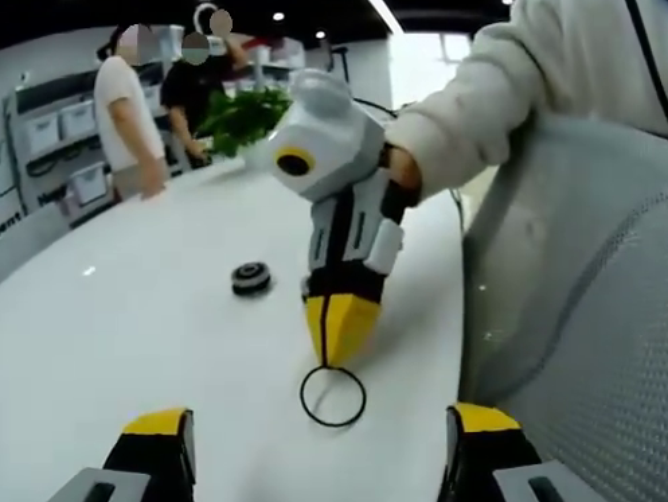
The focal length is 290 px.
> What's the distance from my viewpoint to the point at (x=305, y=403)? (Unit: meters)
0.164 m, roughly.
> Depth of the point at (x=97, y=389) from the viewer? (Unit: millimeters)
Roughly 161 mm from the viewpoint.
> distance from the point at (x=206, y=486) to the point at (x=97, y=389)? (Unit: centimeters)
I'd say 14.5 cm.
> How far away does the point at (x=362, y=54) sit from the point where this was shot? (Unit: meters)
4.340 m.
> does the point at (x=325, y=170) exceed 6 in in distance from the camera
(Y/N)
Y.
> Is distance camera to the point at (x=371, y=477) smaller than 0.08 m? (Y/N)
N.
